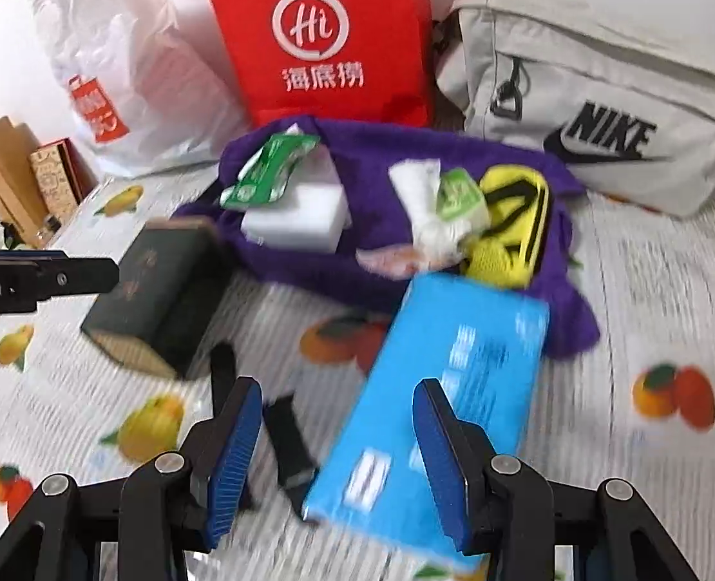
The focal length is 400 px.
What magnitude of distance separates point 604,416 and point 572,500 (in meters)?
0.195

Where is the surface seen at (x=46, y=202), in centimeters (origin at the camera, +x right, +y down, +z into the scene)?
(-78.7, -22.4, 76.4)

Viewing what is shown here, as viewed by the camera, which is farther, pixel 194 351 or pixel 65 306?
pixel 65 306

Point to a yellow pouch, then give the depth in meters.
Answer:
(513, 223), 0.291 meters

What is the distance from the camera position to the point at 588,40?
0.891 ft

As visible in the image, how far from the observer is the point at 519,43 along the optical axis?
30.1 cm

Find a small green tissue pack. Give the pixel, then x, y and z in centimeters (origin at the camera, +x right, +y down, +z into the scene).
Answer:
(458, 194), at (8.2, -7.7, 30.7)

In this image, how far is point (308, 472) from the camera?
229 millimetres

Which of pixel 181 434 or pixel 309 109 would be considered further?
pixel 309 109

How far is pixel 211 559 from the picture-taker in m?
0.193

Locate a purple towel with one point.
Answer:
[381,171]

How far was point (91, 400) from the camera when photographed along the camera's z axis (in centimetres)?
27.6

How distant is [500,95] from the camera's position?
343 mm

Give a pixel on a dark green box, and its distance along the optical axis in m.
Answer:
(162,294), 0.259 m

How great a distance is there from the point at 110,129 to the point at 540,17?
0.502 meters

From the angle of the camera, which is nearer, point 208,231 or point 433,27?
point 208,231

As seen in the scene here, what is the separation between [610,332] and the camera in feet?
0.848

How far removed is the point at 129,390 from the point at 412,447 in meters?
0.239

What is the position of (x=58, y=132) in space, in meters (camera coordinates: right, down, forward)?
(-0.686, -0.368, 0.672)

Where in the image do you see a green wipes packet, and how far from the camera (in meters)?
(265, 171), 0.348 meters

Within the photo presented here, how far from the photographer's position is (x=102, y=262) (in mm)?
172

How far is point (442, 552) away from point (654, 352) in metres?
0.223

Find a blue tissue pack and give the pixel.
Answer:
[446,377]
